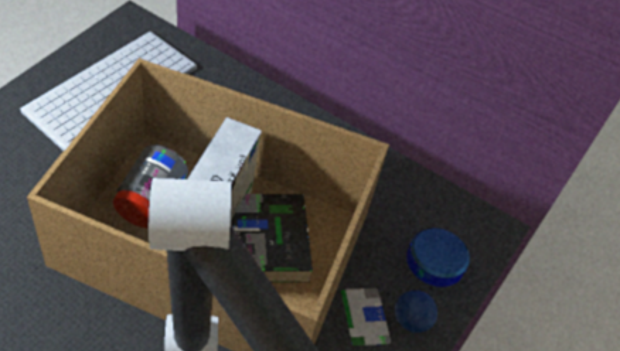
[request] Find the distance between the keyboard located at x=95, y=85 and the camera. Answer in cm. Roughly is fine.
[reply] 125
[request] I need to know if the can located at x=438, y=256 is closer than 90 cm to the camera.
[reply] No
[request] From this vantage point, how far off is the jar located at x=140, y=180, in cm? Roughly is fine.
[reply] 104
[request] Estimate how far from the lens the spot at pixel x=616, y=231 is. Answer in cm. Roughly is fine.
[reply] 222
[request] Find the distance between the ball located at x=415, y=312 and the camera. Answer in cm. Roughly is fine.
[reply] 102
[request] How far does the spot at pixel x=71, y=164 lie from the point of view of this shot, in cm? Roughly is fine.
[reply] 98
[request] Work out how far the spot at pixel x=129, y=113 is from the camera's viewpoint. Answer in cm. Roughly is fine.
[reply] 112
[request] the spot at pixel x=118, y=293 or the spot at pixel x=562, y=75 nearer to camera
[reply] spot at pixel x=118, y=293
